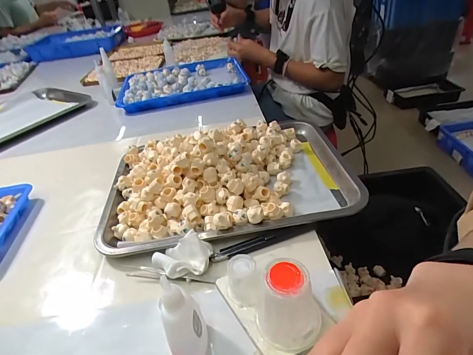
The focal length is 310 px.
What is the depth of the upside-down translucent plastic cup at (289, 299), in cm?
26.4
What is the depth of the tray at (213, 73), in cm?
86.5
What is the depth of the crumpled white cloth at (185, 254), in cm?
34.8
